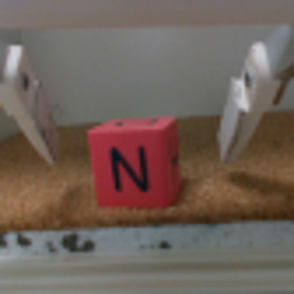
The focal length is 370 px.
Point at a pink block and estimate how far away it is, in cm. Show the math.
Location: (134, 166)
Opposite edges: (132, 122), (137, 206)
Apparent size = √((137 - 132)² + (206 - 122)²) = 84 px
Real size ≈ 3.5 cm
Depth = focal length · real size / apparent size = 370 · 3.5 / 84 = 15.4 cm
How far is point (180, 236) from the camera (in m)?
0.141
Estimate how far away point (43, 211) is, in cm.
15.9
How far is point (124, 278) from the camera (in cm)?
12.5
